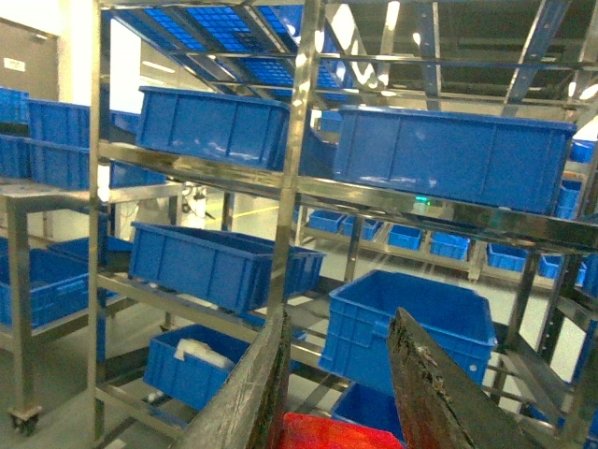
Question: Quick one: depth of point x=309, y=289?
Answer: About 1.62 meters.

Question: What depth does the camera see point x=161, y=345 at?
Answer: Maybe 1.31 meters.

Question: Between point x=185, y=132 and point x=28, y=325, how far is it?
Answer: Just about 0.91 meters.

